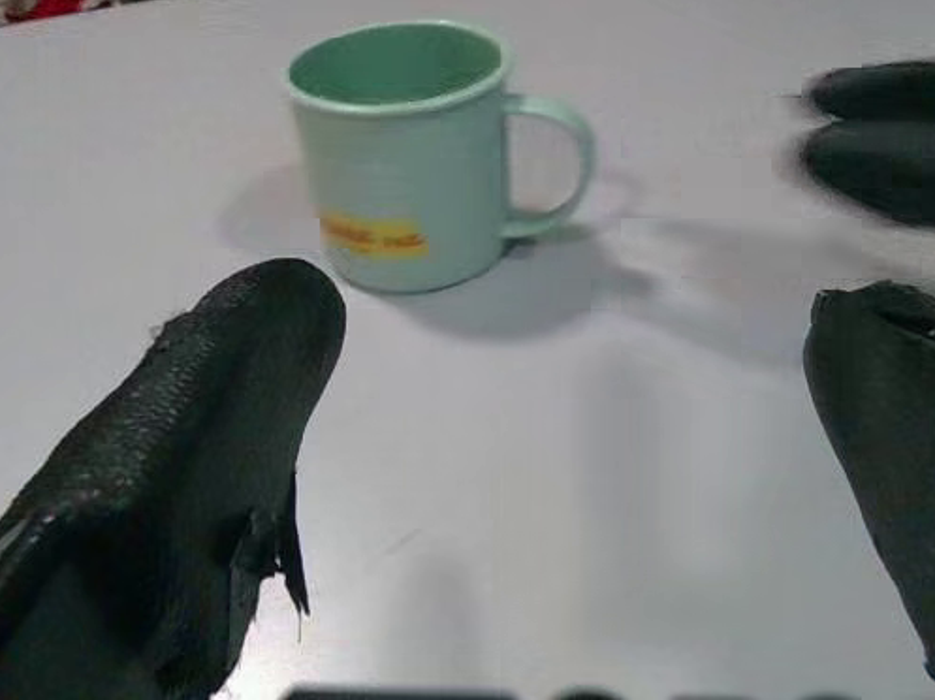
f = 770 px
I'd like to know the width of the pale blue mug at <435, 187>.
roughly 97 mm
